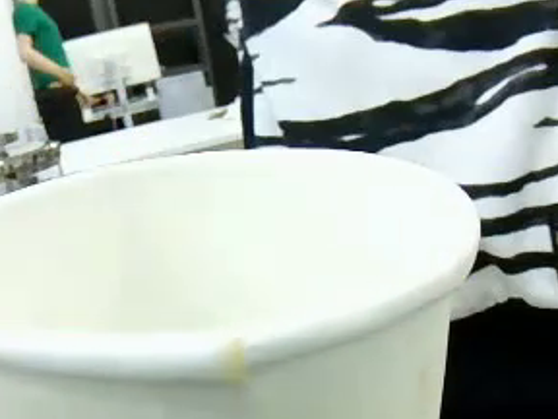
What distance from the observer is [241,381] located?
6.9 cm

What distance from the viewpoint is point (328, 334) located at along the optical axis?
7.0cm

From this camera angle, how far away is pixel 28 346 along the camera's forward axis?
69mm

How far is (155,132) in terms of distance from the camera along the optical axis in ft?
6.19

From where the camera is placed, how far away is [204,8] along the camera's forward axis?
624.6 centimetres

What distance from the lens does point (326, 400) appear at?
2.89 inches

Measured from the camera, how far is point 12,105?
5735 millimetres

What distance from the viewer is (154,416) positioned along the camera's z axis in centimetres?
6.9
